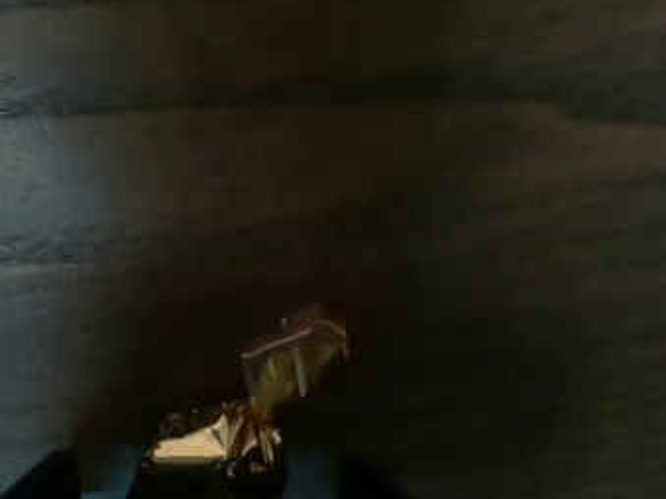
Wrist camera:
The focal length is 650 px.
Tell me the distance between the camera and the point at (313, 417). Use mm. 101
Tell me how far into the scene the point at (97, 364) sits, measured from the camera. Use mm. 92
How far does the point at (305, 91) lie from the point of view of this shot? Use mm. 88
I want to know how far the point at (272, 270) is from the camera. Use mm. 94
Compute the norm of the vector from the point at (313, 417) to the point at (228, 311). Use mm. 22
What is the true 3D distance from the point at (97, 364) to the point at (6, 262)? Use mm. 20
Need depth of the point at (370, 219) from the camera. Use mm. 94
